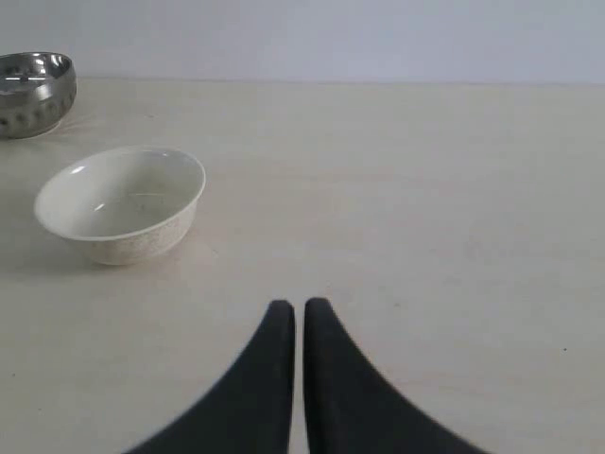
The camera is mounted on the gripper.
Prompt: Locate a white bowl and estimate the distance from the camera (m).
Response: column 121, row 202, 0.433m

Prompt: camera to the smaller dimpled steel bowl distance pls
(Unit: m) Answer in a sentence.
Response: The smaller dimpled steel bowl appears at a camera distance of 0.510m.

